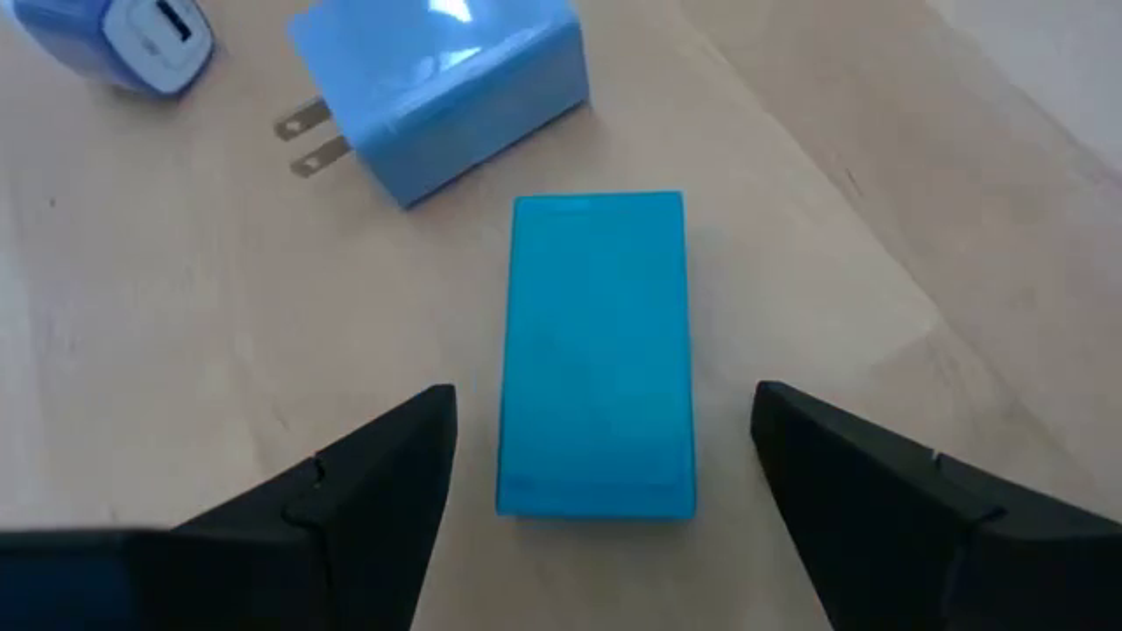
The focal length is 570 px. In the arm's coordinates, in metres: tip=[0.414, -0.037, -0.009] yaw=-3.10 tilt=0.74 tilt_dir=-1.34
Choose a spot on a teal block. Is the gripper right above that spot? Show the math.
Teal block: pixel (596, 360)
Spot straight below the gripper: (613, 410)
Error right in the picture ≈ -0.002 m
Error up in the picture ≈ 0.007 m
Picture right, in the arm's axes = (cos(yaw), sin(yaw)) = (cos(-3.10), sin(-3.10)) = (-0.999, -0.042)
Picture up, in the arm's axes = (-sin(yaw), cos(yaw)) = (0.042, -0.999)
Move = error right × picture right + error up × picture up = -0.002 × (-0.999, -0.042) + 0.007 × (0.042, -0.999) = (0.002, -0.007) m
Goal = tip + move = (0.414, -0.037) + (0.002, -0.007) = (0.416, -0.044) m
Length of the move = √(0.002² + (-0.007)²) = 0.007 m
Lined up (within 0.02 m)? 0.007 < 0.02, so yes
